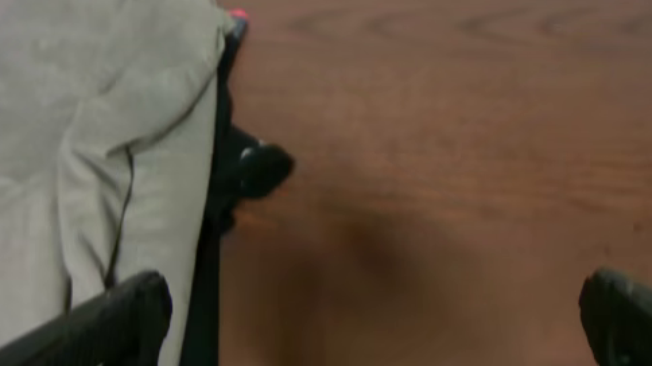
How far should the end effector advance along its axis to be level with the grey garment at 82,51, in cm? 30.4
Which way is the grey garment at 82,51, left or right of the gripper jaws? left
